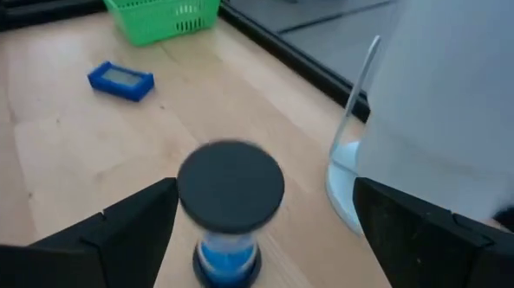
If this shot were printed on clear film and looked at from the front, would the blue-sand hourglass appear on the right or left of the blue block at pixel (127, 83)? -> Right.
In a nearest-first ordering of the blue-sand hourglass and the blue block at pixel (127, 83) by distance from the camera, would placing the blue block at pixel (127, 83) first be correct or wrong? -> Wrong.
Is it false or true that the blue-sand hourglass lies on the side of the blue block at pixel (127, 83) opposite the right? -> False.
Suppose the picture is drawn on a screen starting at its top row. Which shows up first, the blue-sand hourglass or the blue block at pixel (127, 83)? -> The blue block.
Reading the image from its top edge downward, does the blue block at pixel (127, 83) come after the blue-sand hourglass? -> No.
